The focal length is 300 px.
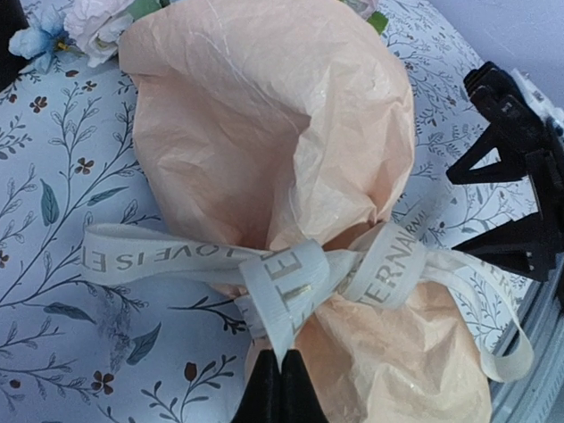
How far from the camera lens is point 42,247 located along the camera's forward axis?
0.493 feet

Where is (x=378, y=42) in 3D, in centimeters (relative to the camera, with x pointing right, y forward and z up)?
(4.4, 11.8, 7.6)

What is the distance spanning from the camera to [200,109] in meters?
0.141

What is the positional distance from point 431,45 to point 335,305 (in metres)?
0.467

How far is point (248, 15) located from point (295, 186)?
0.235ft

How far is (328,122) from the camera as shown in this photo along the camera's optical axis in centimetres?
11.2

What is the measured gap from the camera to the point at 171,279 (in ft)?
0.566

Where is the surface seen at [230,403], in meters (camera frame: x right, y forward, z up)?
(-0.030, 0.156, -0.115)

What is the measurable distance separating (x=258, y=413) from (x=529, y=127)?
180 mm

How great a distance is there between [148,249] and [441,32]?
59.9 cm

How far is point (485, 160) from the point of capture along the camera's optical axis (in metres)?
0.323

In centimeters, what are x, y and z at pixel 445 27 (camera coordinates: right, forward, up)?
(33.0, 47.1, 36.7)

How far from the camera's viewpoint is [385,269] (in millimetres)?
113

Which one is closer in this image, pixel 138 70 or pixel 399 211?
pixel 138 70

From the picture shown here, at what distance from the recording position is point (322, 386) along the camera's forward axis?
116 millimetres

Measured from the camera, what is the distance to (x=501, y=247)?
0.161m

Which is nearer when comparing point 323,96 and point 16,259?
point 323,96

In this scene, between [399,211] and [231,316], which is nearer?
[231,316]

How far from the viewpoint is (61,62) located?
196mm

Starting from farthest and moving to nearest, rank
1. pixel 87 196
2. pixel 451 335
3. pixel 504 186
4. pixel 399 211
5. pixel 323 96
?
pixel 504 186
pixel 399 211
pixel 87 196
pixel 451 335
pixel 323 96

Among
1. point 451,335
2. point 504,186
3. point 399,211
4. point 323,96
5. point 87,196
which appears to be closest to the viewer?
point 323,96

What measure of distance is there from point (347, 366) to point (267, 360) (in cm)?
4.8

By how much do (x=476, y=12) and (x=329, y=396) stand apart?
75.1 centimetres
